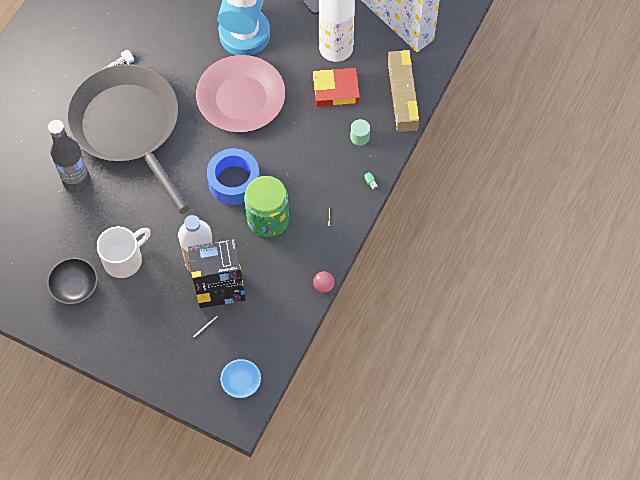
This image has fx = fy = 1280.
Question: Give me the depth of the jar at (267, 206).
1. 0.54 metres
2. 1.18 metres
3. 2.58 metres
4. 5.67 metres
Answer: 3.

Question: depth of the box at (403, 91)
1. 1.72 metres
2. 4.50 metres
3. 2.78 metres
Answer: 3.

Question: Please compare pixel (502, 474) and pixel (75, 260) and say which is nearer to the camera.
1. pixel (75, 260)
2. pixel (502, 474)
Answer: 1.

